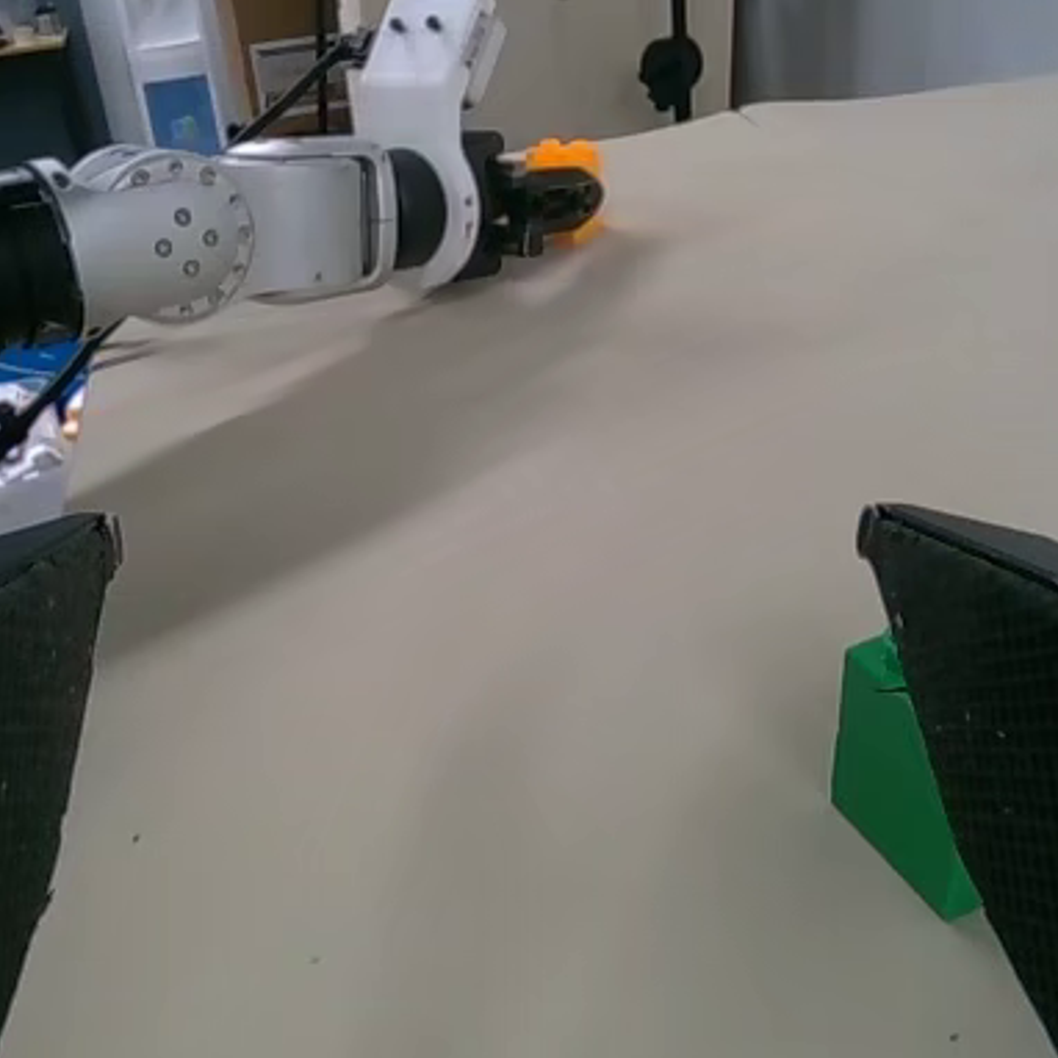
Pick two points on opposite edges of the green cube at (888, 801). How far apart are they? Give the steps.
True span ≈ 4.2 cm
Edges: (844, 671), (922, 899)
Span in the image = √((922 − 844)² + (899 − 671)²) = 241 px
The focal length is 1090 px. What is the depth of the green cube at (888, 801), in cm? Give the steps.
Distance = focal length × true span ÷ span in the image = 1090 × 4.2 ÷ 241 = 19.0 cm
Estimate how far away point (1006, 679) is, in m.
0.079
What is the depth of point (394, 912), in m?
0.200
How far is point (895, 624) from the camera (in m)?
0.099
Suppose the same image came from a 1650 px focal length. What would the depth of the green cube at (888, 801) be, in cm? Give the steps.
Distance = focal length × true span ÷ span in the image = 1650 × 4.2 ÷ 241 = 28.8 cm
